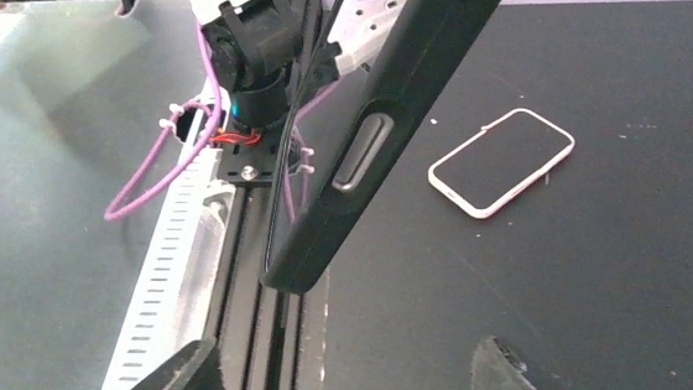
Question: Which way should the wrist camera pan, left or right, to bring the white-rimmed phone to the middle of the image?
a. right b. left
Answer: a

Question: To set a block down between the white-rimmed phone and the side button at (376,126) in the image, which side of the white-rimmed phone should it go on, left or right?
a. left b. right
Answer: a

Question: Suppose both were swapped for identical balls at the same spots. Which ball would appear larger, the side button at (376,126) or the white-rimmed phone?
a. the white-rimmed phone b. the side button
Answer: b

